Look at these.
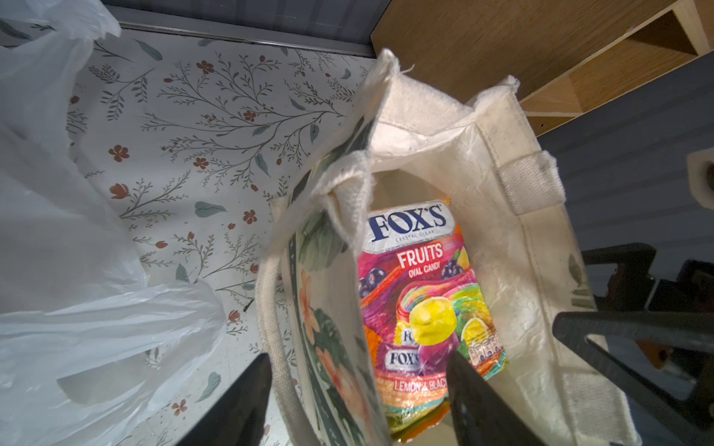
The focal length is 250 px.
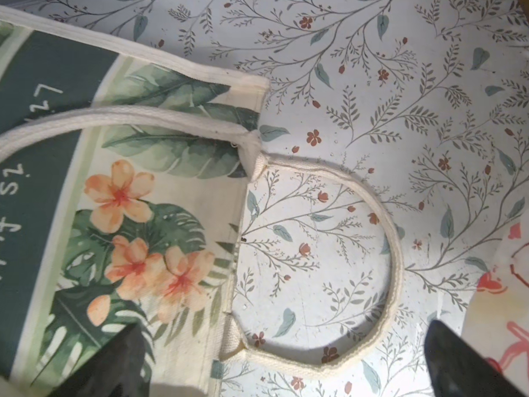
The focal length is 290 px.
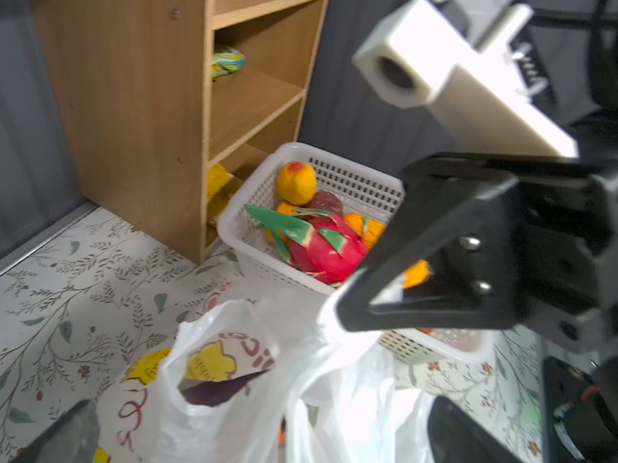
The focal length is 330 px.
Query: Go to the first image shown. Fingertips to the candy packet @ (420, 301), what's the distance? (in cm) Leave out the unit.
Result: 9.1
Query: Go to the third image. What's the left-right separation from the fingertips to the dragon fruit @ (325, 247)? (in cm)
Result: 9.3 to the right
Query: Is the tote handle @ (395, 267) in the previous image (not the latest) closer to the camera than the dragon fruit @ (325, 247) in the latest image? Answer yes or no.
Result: yes
